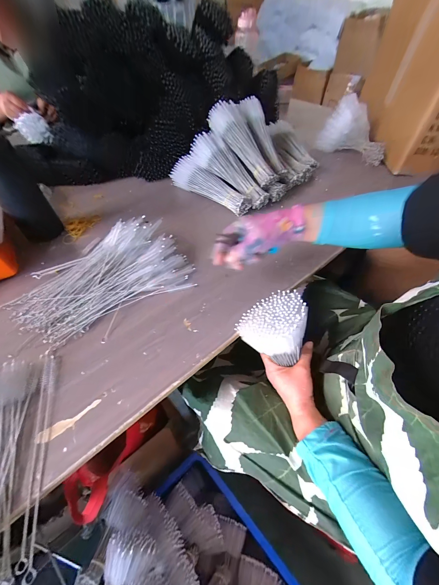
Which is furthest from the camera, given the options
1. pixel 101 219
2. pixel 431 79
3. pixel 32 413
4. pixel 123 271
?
pixel 431 79

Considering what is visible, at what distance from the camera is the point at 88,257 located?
0.46 metres

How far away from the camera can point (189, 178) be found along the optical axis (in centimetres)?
63.3

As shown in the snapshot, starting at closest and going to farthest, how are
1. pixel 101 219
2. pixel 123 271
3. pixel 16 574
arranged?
pixel 16 574
pixel 123 271
pixel 101 219

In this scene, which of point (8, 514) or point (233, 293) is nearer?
point (8, 514)

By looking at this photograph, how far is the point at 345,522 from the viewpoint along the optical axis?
0.893 feet

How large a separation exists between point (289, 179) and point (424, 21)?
45.9 centimetres

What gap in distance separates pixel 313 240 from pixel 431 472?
0.30m

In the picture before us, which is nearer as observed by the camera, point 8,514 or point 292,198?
point 8,514

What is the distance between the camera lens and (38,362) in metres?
0.35

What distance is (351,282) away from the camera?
1064 mm

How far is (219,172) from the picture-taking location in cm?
62.4

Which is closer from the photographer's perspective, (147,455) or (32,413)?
(32,413)

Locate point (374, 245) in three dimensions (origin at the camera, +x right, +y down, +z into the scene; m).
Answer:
(0.248, -0.075, 0.368)

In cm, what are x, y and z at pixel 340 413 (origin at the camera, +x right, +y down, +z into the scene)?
(18.2, 18.3, 34.7)

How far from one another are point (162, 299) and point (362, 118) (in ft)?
2.75

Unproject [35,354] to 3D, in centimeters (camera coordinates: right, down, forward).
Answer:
(-28.7, 9.6, 36.0)

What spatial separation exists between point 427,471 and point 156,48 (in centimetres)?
101.9

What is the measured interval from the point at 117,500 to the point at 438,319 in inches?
26.07

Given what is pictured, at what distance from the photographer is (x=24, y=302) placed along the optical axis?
0.41 metres

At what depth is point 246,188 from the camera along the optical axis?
0.59 m

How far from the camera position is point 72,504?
539mm

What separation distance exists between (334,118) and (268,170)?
347 millimetres
